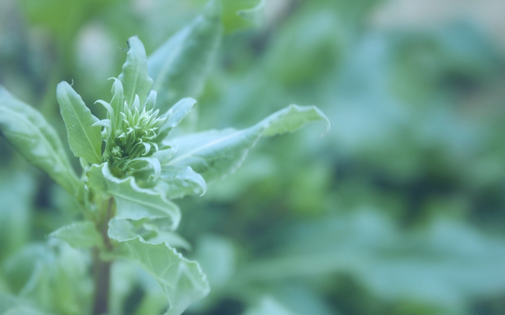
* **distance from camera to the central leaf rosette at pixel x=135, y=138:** 217 millimeters
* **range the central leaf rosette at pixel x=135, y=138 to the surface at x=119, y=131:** 5 millimeters
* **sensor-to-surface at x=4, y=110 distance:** 220 millimeters
